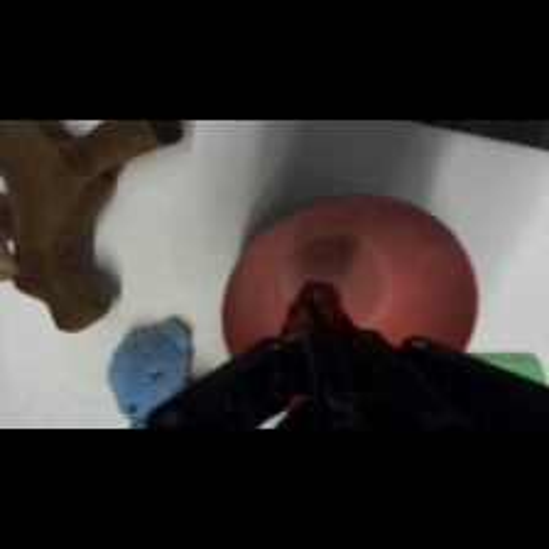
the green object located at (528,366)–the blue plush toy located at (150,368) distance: 0.338 m
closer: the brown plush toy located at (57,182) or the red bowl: The brown plush toy
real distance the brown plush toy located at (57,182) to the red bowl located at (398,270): 0.253 m
